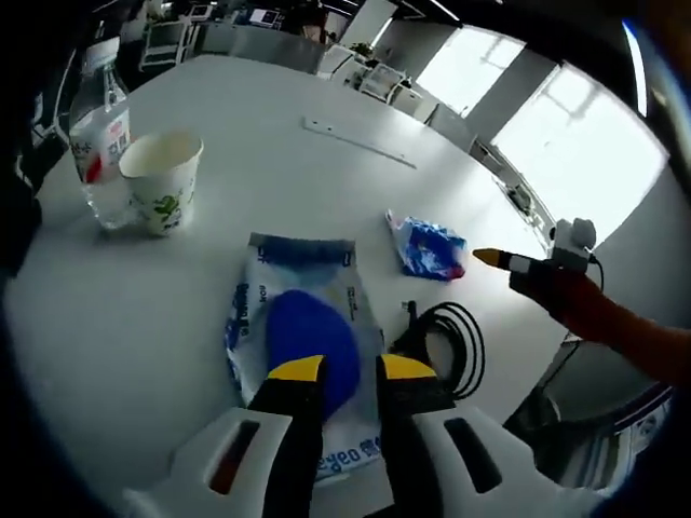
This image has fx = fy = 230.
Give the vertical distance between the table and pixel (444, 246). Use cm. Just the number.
1.9
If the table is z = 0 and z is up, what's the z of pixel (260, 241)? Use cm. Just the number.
2.1
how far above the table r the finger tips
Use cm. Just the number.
6.5
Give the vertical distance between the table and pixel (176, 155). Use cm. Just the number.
6.3
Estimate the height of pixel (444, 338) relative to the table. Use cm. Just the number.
0.0
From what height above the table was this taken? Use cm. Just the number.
18.2
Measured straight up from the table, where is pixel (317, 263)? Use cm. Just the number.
1.5
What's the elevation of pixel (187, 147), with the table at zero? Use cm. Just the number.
7.1
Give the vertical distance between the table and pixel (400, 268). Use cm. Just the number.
0.0
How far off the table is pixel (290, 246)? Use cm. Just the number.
2.3
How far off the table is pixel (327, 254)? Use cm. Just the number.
2.2
